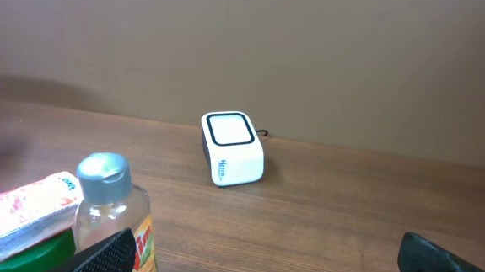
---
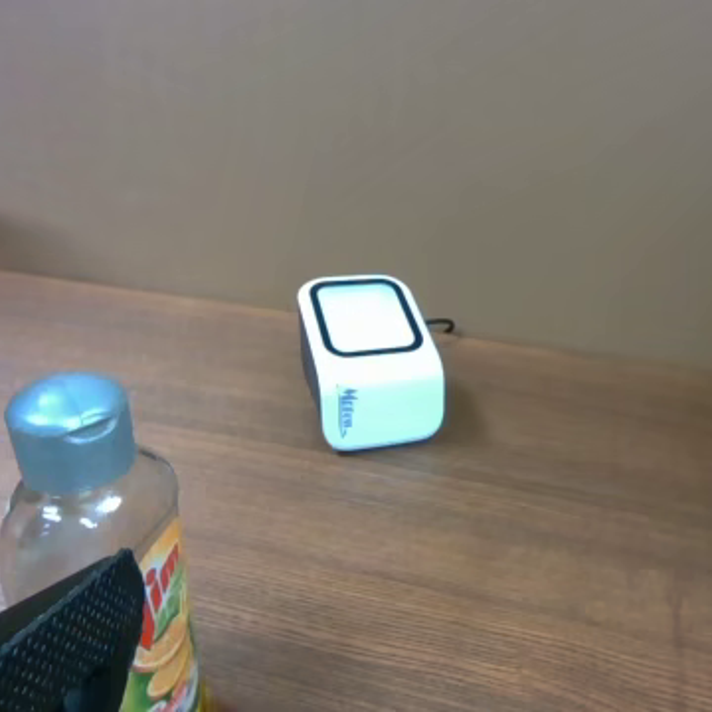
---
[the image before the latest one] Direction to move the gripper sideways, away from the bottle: right.
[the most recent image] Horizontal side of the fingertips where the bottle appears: left
